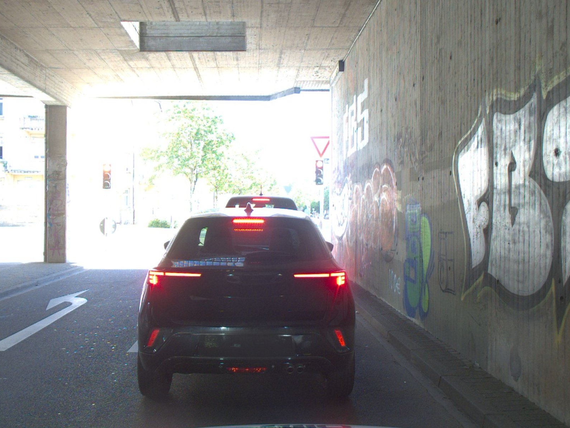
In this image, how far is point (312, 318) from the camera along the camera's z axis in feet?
14.2

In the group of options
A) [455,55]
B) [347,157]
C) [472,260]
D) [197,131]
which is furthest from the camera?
[197,131]

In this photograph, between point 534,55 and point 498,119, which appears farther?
point 498,119

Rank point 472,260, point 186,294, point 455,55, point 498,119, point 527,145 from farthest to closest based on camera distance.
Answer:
1. point 455,55
2. point 472,260
3. point 498,119
4. point 527,145
5. point 186,294

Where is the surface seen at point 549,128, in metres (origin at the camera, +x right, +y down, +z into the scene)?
(1.99, -0.61, 4.35)

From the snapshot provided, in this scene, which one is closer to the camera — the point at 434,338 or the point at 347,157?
the point at 434,338

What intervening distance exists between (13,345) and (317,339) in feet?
12.9

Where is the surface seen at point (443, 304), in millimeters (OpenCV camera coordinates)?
(1833, 993, 6706)

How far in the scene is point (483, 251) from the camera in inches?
218

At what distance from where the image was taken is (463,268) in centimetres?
607

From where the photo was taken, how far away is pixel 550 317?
434cm

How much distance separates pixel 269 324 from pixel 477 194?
2.65 m

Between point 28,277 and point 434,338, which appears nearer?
point 434,338

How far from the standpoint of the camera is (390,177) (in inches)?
362

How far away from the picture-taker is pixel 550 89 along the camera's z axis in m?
4.32

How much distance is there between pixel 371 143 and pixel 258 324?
6957mm

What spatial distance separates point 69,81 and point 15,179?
117 ft

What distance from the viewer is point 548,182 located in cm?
440

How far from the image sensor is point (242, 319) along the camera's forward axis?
167 inches

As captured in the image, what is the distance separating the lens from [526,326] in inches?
185

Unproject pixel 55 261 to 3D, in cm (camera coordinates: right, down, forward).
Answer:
(-609, 120, 1519)

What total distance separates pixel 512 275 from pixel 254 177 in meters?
74.4

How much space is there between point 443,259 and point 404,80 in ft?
9.43
